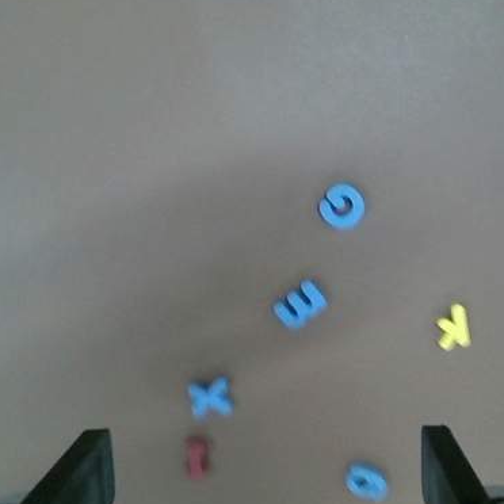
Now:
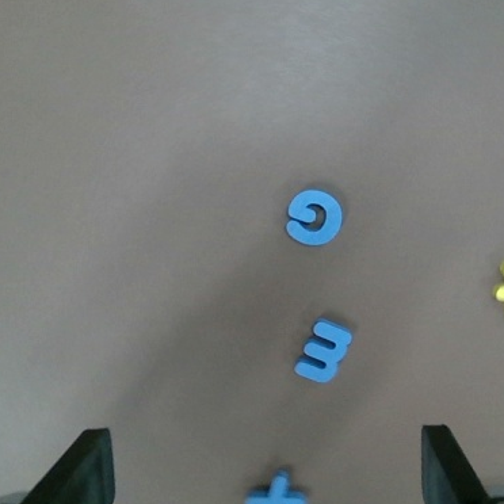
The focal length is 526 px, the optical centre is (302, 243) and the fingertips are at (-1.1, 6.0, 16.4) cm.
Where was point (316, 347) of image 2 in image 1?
[296, 297]
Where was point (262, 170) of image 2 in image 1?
[321, 156]
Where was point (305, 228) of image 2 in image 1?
[332, 211]
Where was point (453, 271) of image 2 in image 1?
[418, 291]
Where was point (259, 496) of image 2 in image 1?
[200, 387]
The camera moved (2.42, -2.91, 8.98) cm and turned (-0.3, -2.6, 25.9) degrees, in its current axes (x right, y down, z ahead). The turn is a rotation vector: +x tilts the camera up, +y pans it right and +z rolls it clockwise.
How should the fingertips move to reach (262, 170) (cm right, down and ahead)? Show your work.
Same point in image 1: (321, 156)
Lens distortion: small
Corrected for the turn = (321, 156) rotated by (0.3, 2.6, -25.9) degrees = (304, 148)
Shift in x = 304 - 262 = 42 px
Pixels from centre = 304 - 302 = 2 px
Depth = (focal length · move right - pixels from centre · move ahead) / shift = (526 · 2.42 - 2 · 8.98) / 42 = (1272.92 - 17.96) / 42 = 1254.96 / 42 = 29.9 cm
Right of the camera = (x - centre x) · depth / focal length = (262 - 302) · 29.9 / 526 = -2.3 cm
Down from the camera = (y - centre y) · depth / focal length = (170 - 243) · 29.9 / 526 = -4.1 cm
Offset = (right, down, depth) - fingertips = (-2.3, -4.1, 29.9) - (-1.1, 6.0, 16.4) = (-1.2, -10.1, 13.5) cm
Would the fingertips close on that exact spot? no
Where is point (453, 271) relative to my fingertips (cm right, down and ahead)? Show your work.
Same point in image 1: (418, 291)
Lens distortion: small
Corrected for the turn = (418, 291) rotated by (0.3, 2.6, -25.9) degrees = (451, 227)
Shift in y = 227 - 271 = -44 px
Pixels from centre = 227 - 243 = -16 px
Depth = (focal length · move down - pixels from centre · move ahead) / shift = (526 · (-2.91) - (-16) · 8.98) / (-44) = (-1530.66 - (-143.68)) / (-44) = -1386.98 / (-44) = 31.5 cm
Right of the camera = (x - centre x) · depth / focal length = (453 - 302) · 31.5 / 526 = 9.0 cm
Down from the camera = (y - centre y) · depth / focal length = (271 - 243) · 31.5 / 526 = 1.7 cm
Offset = (right, down, depth) - fingertips = (9.0, 1.7, 31.5) - (-1.1, 6.0, 16.4) = (10.1, -4.3, 15.1) cm
Would the fingertips close on that exact spot? no
